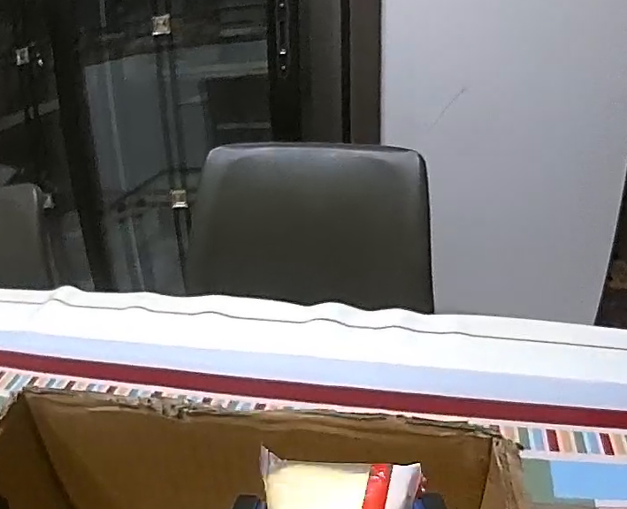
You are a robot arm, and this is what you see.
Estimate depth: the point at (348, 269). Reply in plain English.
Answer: The distance from the camera to the point at (348, 269) is 81.3 cm.
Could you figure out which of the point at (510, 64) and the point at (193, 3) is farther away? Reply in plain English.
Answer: Of the point at (510, 64) and the point at (193, 3), the one farther from the camera is the point at (193, 3).
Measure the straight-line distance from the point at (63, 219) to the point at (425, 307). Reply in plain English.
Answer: In the real scene, the point at (63, 219) and the point at (425, 307) are separated by 140.2 cm, point to point.
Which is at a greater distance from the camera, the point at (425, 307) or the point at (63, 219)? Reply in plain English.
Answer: Of the point at (425, 307) and the point at (63, 219), the more distant from the viewpoint is the point at (63, 219).
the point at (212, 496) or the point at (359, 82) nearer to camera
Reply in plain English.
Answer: Between the point at (212, 496) and the point at (359, 82), the one closer to the camera is the point at (212, 496).
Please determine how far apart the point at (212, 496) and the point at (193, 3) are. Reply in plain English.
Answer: The distance of the point at (212, 496) from the point at (193, 3) is about 134.9 cm.
